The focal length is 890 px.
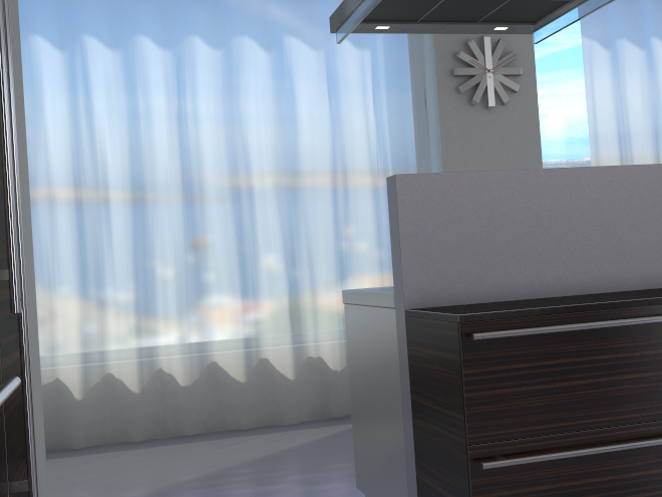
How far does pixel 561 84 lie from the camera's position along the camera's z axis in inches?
259

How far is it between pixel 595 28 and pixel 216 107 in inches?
112

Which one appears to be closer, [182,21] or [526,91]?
[182,21]

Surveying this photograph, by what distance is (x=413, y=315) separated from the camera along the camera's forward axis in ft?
9.30

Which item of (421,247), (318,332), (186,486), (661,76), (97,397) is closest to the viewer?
(421,247)

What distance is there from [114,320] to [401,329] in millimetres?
3059

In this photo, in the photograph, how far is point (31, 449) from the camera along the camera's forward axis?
185cm

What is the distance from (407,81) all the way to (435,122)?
1.12ft

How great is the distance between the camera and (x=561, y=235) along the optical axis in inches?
121

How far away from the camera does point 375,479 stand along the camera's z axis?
3.39 m

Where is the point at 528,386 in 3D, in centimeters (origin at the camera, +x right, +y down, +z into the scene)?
(56, 39, 250)

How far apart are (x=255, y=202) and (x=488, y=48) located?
1.92 m

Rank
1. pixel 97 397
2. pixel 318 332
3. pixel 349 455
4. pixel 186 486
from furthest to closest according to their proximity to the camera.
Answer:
pixel 318 332 → pixel 97 397 → pixel 349 455 → pixel 186 486

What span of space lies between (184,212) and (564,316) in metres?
3.52

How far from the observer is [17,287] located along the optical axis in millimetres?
1739

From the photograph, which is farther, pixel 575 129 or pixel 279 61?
pixel 575 129

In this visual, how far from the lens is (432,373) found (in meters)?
2.69

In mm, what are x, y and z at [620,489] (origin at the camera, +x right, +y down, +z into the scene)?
(842, 700, 2561)

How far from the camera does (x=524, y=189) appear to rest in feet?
9.96

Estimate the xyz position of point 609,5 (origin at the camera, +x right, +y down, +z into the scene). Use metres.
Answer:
(2.04, -1.77, 6.43)

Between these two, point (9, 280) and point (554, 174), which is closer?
point (9, 280)

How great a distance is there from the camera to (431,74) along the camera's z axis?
20.1ft

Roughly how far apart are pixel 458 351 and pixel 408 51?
12.9 ft
